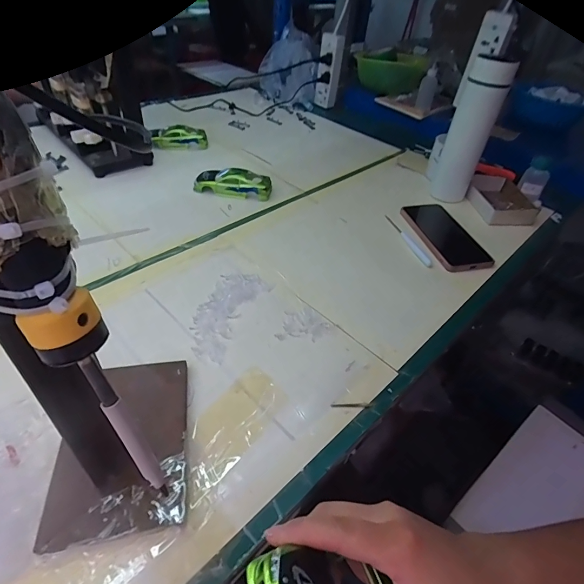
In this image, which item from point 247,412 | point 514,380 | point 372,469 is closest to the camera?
point 247,412

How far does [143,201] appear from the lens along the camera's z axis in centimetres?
60.7

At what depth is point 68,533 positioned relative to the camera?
0.889 ft

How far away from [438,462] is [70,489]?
842 mm

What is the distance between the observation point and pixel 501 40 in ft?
2.10

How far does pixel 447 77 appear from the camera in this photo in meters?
0.99

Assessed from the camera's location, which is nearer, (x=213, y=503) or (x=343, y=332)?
(x=213, y=503)

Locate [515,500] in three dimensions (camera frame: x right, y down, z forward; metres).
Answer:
(0.432, 0.403, 0.736)

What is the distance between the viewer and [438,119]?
31.99 inches

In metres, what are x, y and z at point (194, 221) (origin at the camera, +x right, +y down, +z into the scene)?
(-0.149, -0.108, 0.580)

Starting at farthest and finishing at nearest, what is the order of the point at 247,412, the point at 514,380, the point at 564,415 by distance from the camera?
the point at 514,380 → the point at 564,415 → the point at 247,412

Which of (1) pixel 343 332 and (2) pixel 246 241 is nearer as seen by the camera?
(1) pixel 343 332

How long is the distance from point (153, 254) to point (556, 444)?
790mm

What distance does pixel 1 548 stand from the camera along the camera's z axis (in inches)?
10.43

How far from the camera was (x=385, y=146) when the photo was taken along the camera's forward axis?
0.86 meters

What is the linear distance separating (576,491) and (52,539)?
83.6cm

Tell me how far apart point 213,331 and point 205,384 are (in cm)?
6.9

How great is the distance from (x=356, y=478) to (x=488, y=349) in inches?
19.53

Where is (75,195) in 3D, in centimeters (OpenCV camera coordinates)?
(-34.1, -15.2, 60.0)

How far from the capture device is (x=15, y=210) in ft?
0.42

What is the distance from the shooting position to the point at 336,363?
0.41 meters

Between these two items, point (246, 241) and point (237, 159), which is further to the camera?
point (237, 159)

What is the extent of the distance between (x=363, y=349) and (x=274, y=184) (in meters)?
0.37
